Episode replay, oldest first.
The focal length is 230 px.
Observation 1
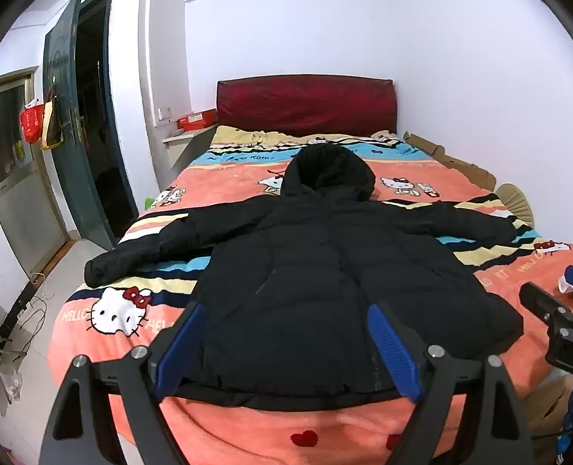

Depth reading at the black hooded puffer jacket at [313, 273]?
36.1 centimetres

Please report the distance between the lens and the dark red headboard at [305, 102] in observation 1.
160.3 centimetres

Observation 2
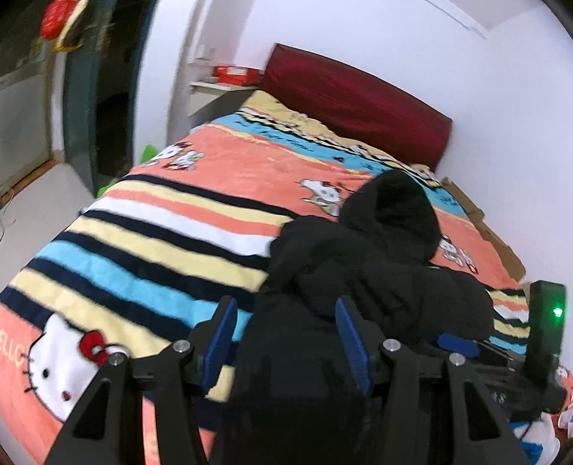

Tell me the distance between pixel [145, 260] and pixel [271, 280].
20.0 centimetres

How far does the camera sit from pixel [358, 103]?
136.1 centimetres

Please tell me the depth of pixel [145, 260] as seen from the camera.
31.2 centimetres

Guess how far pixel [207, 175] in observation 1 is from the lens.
107.2 centimetres

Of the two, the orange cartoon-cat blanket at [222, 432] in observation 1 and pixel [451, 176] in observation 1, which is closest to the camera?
the orange cartoon-cat blanket at [222, 432] in observation 1

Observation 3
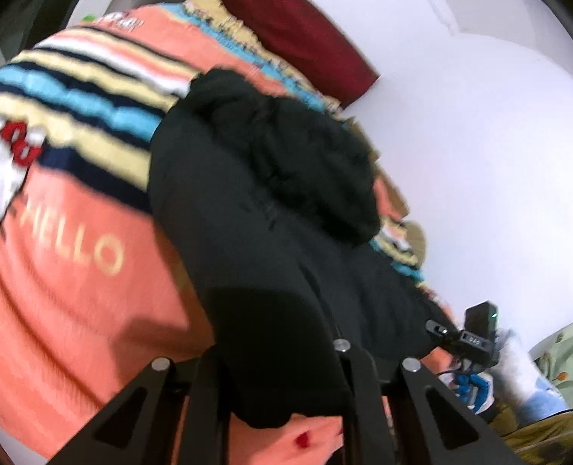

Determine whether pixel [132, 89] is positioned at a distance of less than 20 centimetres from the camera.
no

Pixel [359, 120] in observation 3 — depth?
163.4 centimetres

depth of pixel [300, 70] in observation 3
141.3 centimetres

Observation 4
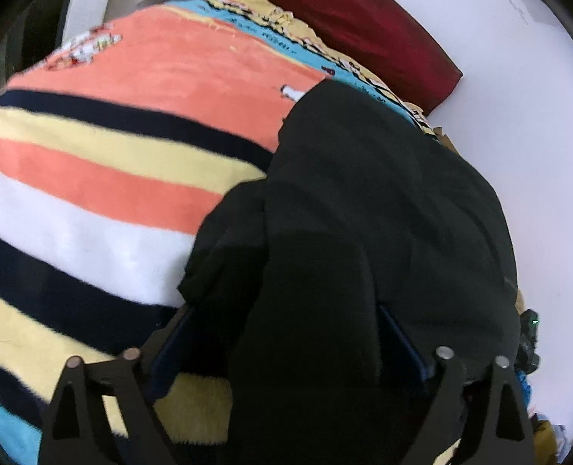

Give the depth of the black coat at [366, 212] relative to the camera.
10.9 centimetres

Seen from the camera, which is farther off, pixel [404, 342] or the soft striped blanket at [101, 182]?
the soft striped blanket at [101, 182]

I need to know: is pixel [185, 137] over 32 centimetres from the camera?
no

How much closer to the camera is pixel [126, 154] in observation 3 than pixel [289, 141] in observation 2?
88.1 centimetres

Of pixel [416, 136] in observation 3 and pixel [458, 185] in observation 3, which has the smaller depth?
pixel [458, 185] in observation 3

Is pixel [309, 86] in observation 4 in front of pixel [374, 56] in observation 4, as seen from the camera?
yes

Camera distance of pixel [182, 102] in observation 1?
155.7 centimetres

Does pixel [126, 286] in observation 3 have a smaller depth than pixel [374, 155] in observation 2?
yes

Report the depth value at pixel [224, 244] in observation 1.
50.2 centimetres

